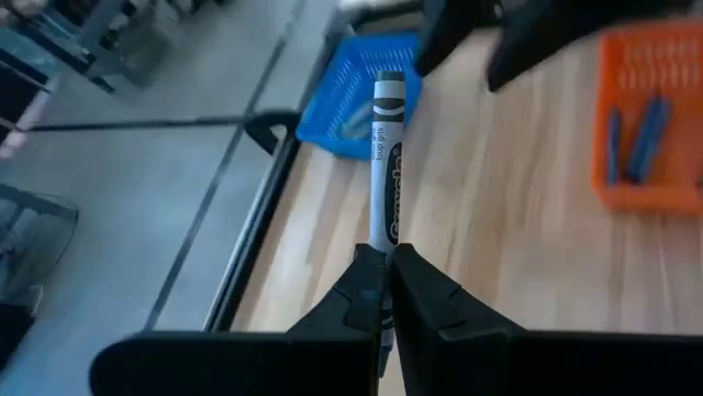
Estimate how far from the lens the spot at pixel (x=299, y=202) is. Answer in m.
0.444 meters.

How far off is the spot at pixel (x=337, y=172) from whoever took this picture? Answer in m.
0.439 meters.

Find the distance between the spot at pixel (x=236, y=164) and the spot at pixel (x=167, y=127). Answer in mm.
938 millimeters.

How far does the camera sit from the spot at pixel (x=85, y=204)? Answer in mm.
2571 millimeters.

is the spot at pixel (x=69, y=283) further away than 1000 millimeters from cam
Yes.

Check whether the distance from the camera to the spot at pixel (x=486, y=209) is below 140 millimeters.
No.

